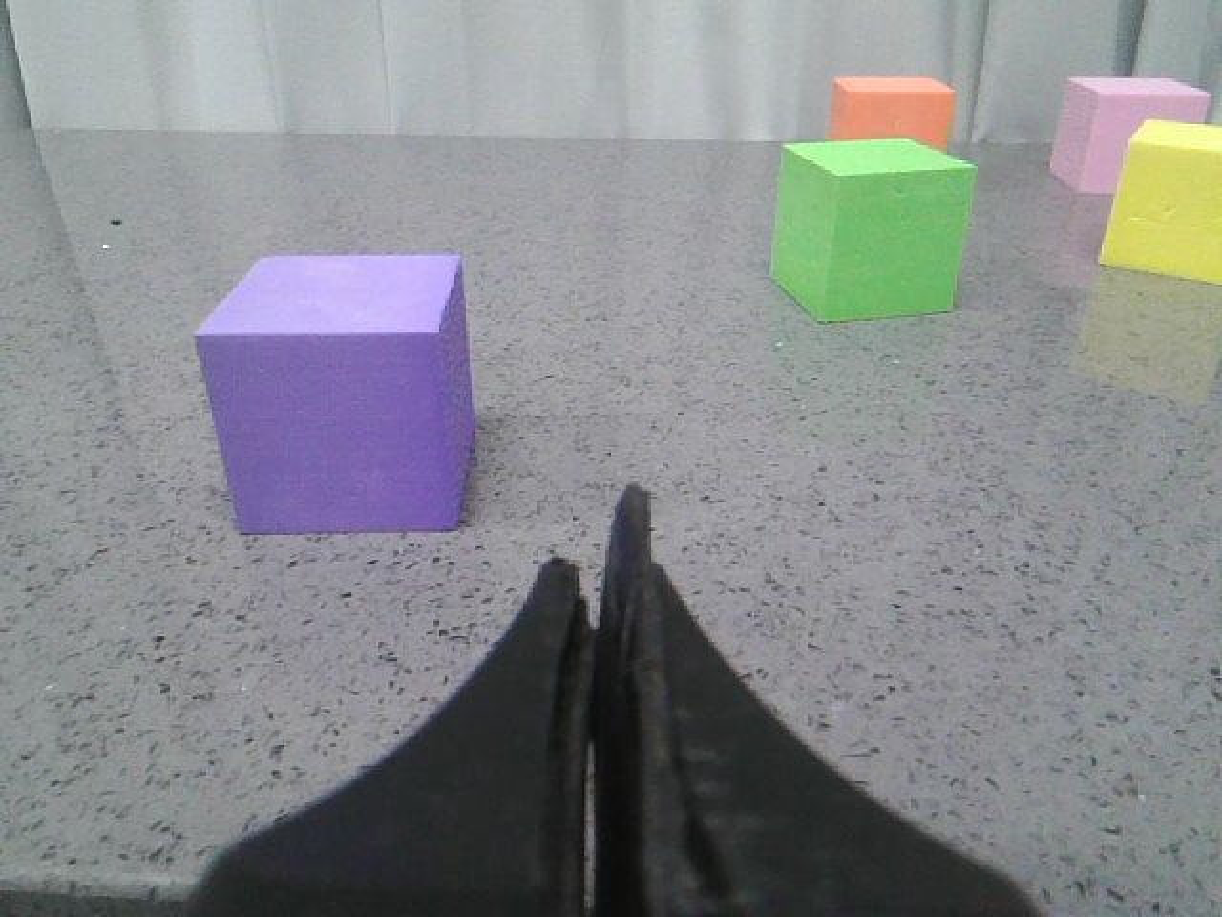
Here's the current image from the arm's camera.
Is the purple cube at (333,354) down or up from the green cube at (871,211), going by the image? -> Down
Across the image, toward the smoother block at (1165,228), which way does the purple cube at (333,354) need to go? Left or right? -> Right
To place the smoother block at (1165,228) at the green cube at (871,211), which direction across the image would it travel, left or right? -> Left
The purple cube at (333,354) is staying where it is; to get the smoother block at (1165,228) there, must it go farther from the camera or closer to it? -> Closer
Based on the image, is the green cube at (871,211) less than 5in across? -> Yes
